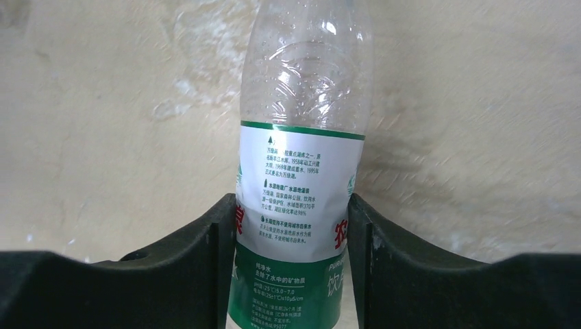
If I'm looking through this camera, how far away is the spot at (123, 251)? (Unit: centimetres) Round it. 23 cm
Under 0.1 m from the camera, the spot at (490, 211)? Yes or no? No
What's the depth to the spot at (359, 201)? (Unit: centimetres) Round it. 13 cm
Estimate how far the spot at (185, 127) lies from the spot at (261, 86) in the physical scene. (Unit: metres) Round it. 0.11 m
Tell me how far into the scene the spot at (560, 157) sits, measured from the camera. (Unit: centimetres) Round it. 14 cm
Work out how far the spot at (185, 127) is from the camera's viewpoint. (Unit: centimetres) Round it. 20 cm
